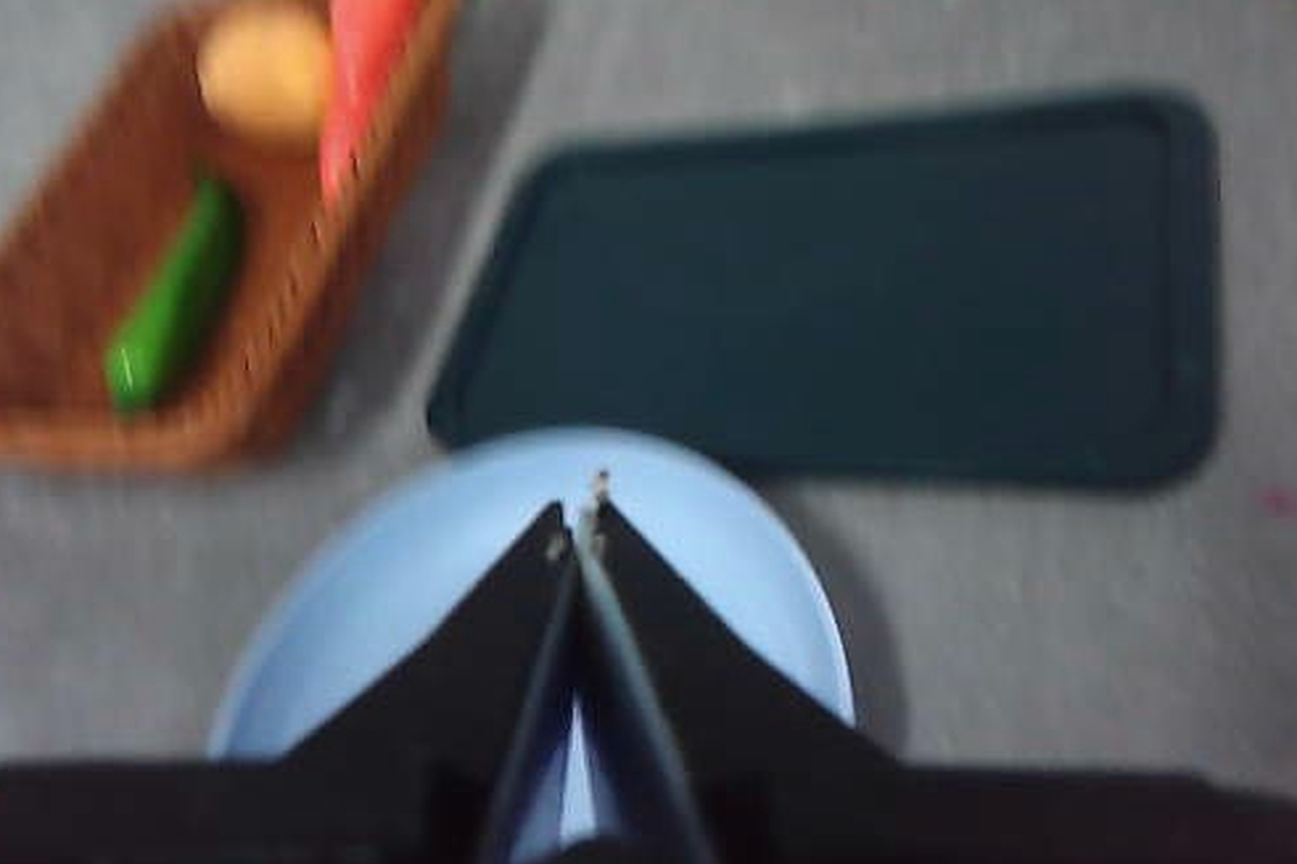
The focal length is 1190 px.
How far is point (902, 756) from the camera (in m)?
0.32
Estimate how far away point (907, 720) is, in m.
0.33
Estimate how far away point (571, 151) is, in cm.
53.1
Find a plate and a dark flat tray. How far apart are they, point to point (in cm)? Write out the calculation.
Plate: at (405, 595), depth: about 41.5 cm
Dark flat tray: at (875, 294), depth: about 41.8 cm
Difference across the image: about 19.5 cm
Depth difference = 41.8 - 41.5 = 0.3 cm
Total distance = sqrt(difference across the image^2 + depth difference^2) = sqrt(19.5^2 + 0.3^2) = 19.5 cm
